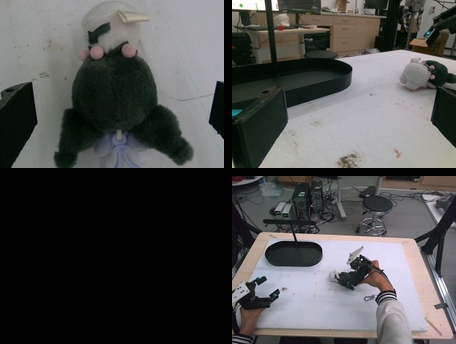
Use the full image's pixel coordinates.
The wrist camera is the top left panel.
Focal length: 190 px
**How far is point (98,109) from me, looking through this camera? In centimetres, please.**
Approximately 12.2 centimetres.

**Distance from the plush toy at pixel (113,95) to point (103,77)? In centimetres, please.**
Approximately 1.3 centimetres.

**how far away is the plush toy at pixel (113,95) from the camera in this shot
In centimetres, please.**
Approximately 12.1 centimetres.

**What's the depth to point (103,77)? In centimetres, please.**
Approximately 12.3 centimetres.

